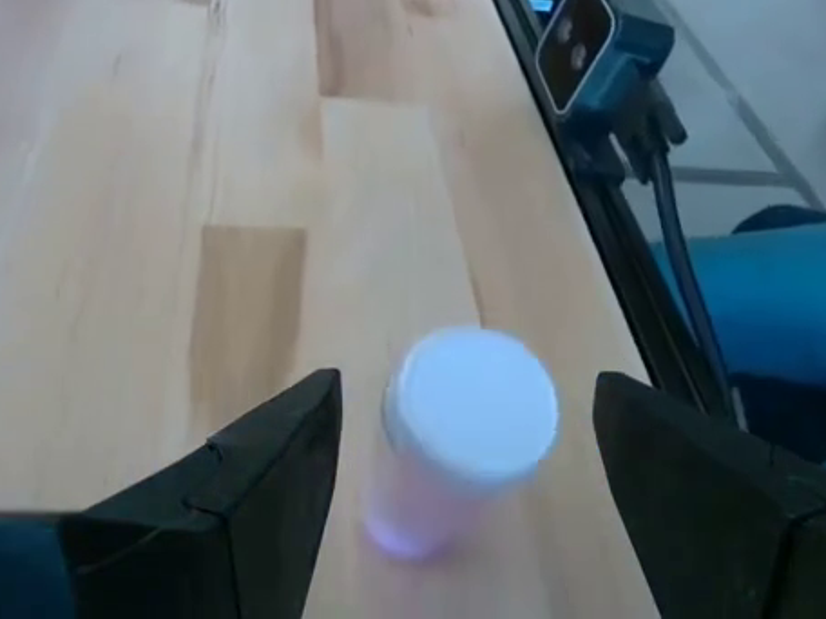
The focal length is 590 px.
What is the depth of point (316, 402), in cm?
8.8
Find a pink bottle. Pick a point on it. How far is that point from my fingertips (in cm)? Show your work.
Where the fingertips would meet: at (480, 400), depth ≈ 11.0 cm
Pink bottle: at (468, 404), depth ≈ 9.1 cm
Ahead = object depth - fingertip depth = 9.1 - 11.0 = -1.9 cm
Right of the fingertips ≈ -0.4 cm
Down from the fingertips ≈ -0.3 cm
Straight-line distance = √(ahead² + right² + down²) = √((-1.9)² + (-0.4)² + (-0.3)²) = 2.0 cm
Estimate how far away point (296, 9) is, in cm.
26.1
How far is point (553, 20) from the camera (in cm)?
23.9
